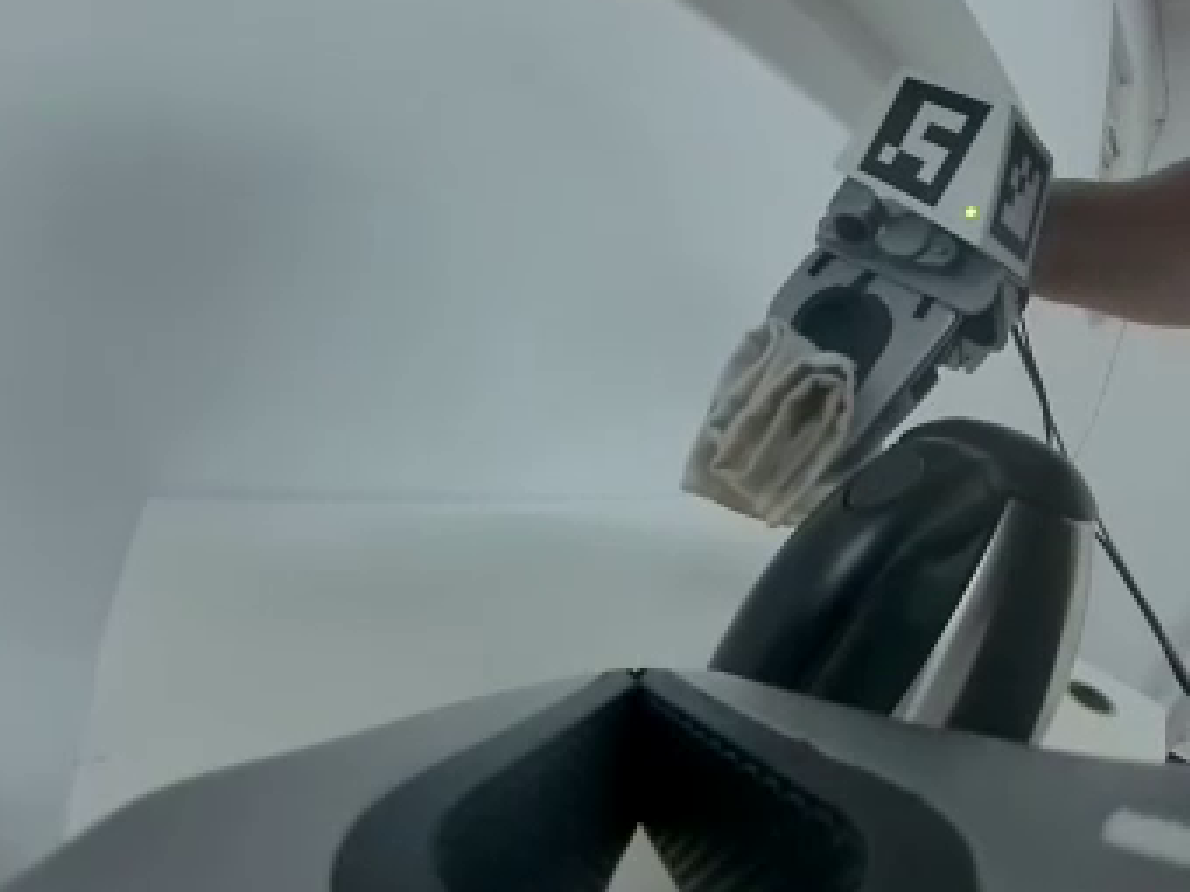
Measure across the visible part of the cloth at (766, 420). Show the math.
Real size: about 6.1 cm
Edges: (715, 395), (837, 456)
Size in pixels = sqrt((837 - 715)^2 + (456 - 395)^2) = 136 px
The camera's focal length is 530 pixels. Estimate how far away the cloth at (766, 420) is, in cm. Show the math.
Depth = focal length * real size / size in pixels = 530 * 6.1 / 136 = 23.8 cm
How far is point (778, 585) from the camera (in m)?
0.157
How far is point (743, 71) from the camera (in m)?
0.505
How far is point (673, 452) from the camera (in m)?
0.646
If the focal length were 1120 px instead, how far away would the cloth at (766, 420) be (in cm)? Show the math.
Depth = focal length * real size / size in pixels = 1120 * 6.1 / 136 = 50.2 cm
